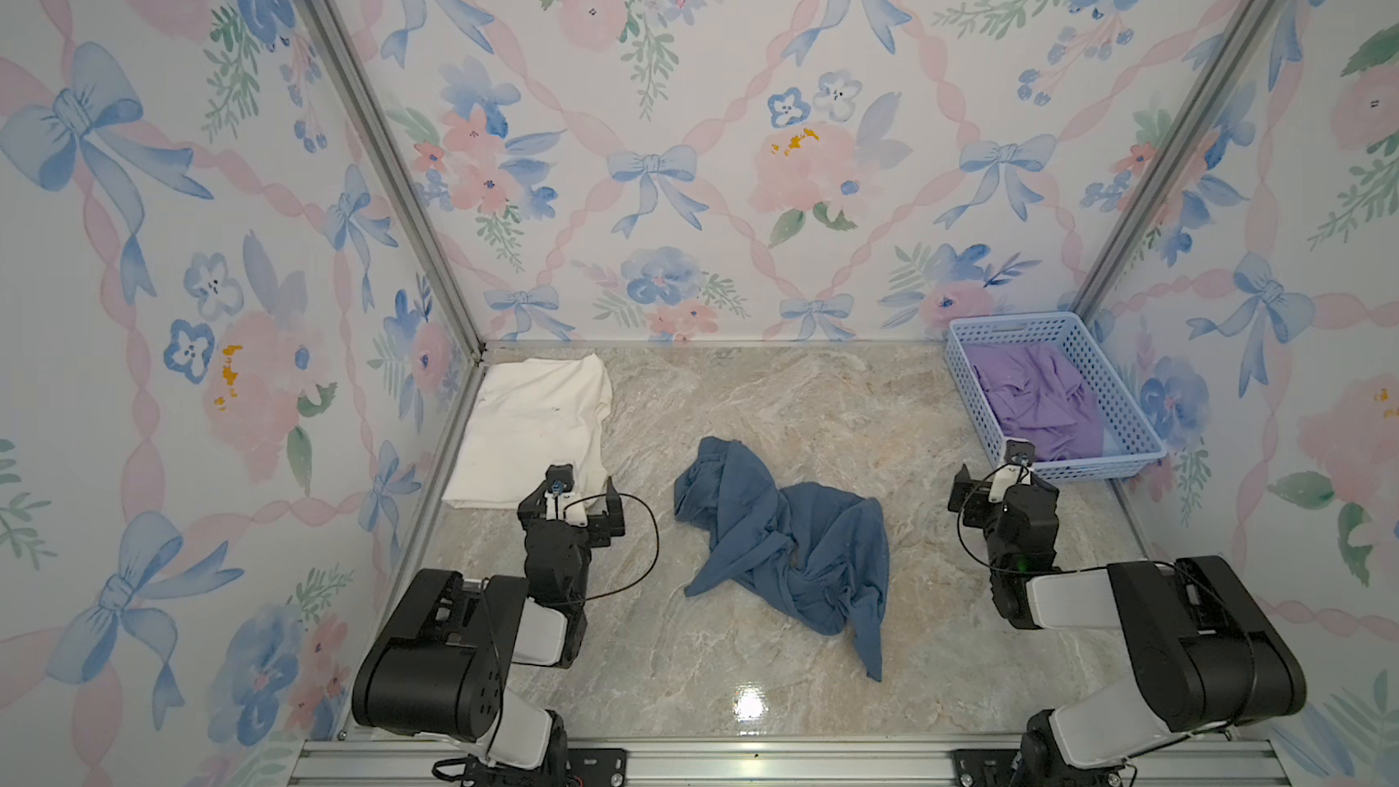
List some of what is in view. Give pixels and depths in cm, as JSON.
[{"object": "purple t-shirt in basket", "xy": [1029, 388], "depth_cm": 113.3}]
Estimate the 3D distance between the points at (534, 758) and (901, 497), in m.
0.654
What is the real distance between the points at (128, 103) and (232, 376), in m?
0.259
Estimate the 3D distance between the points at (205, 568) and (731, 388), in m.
0.788
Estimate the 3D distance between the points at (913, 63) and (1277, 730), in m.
0.996
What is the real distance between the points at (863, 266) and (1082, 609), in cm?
70.2
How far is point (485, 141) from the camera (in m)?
0.944
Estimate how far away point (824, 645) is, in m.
0.865
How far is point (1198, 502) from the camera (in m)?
0.912
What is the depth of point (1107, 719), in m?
0.574
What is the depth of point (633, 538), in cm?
96.6
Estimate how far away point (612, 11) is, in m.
0.811
